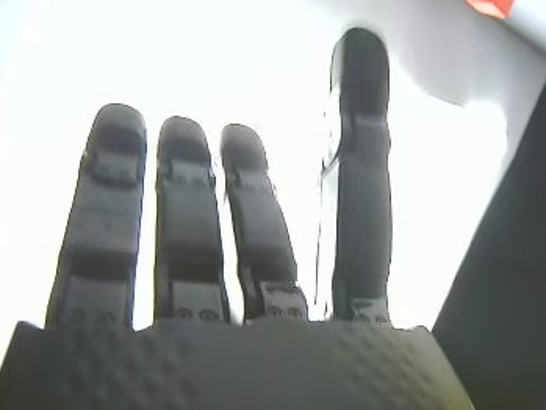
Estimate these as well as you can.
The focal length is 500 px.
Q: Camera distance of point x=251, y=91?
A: 47.9cm.
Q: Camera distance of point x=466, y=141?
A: 67.4cm.
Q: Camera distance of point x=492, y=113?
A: 68.2cm.
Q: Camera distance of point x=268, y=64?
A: 48.0cm.
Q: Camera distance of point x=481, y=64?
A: 63.4cm.
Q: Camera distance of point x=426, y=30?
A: 56.6cm.
